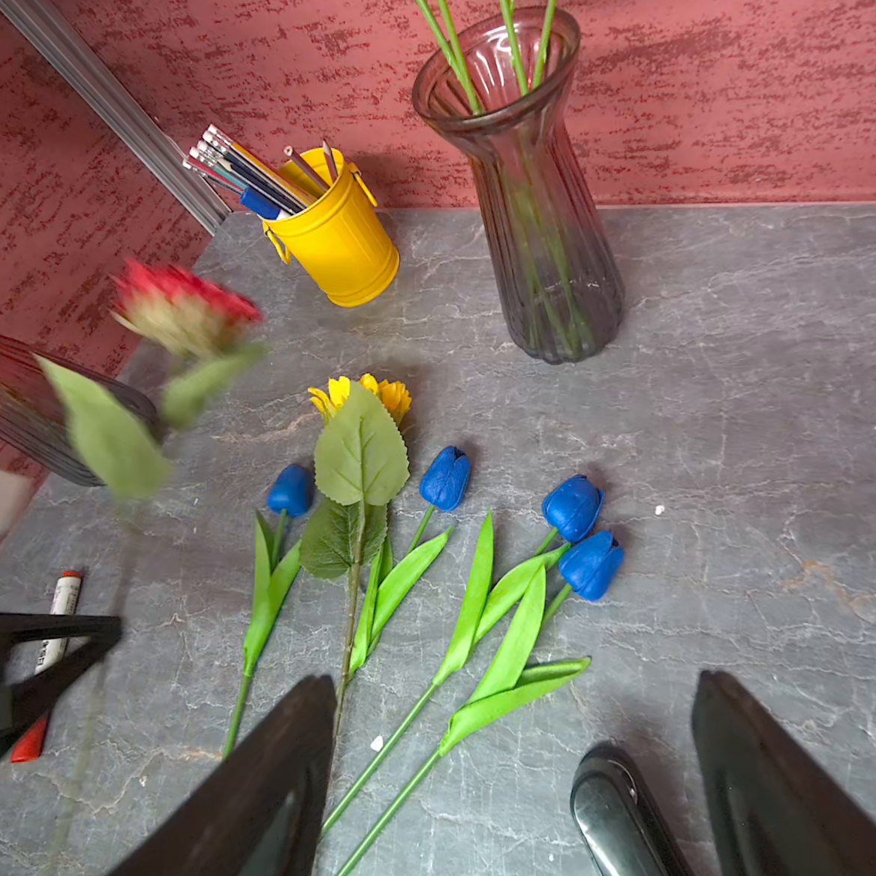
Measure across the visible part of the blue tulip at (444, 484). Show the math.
Actual size ≈ 4.3 cm
Opposite edges: (434, 505), (461, 451)
Apparent size = √((461 - 434)² + (505 - 451)²) = 60 px
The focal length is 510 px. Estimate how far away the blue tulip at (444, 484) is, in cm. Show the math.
Distance = focal length × actual size / apparent size = 510 × 4.3 / 60 = 36.5 cm
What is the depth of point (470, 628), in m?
0.34
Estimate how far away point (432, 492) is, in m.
0.38
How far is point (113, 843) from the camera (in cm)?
35.8
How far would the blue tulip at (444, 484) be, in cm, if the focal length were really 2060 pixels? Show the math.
Distance = focal length × actual size / apparent size = 2060 × 4.3 / 60 = 147.6 cm
